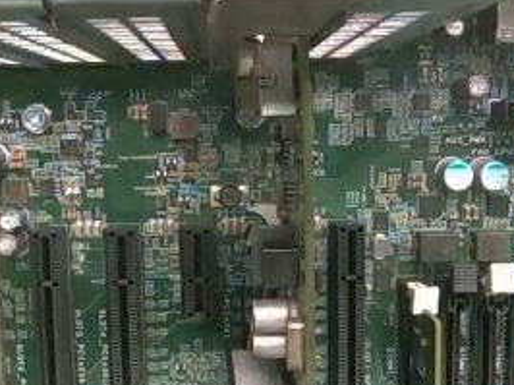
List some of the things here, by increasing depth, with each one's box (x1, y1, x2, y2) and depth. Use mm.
cylindrical capacitor: [437, 159, 475, 193]; 202 mm
cylindrical capacitor: [471, 157, 510, 193]; 204 mm

